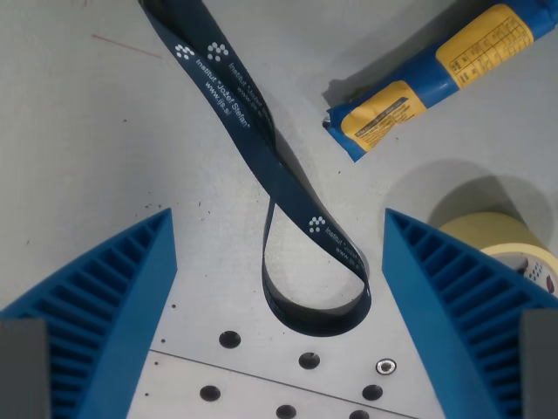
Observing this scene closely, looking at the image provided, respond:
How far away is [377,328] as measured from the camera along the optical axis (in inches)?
16.93

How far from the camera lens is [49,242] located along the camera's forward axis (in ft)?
1.297

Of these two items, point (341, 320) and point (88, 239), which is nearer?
point (88, 239)

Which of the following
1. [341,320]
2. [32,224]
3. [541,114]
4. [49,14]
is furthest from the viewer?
[341,320]

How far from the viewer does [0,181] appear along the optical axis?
37.5cm

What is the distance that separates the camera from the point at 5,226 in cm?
39.0

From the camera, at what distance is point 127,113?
0.355m

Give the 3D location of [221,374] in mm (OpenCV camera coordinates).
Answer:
(-50, 130, 451)

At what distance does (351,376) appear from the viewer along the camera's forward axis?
452 mm

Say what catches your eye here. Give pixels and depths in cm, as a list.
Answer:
- shiny metal insert [385, 366]: 44.7 cm

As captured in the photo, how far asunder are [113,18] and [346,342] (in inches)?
11.60

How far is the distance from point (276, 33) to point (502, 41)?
13.3 centimetres

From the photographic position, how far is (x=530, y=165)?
1.222 ft

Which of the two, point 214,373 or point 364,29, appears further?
point 214,373

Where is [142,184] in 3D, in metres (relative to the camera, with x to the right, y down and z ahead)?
(-0.098, -0.026, 0.376)

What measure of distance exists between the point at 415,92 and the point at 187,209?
176 mm

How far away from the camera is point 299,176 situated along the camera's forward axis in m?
0.374

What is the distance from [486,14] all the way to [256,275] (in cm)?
23.4
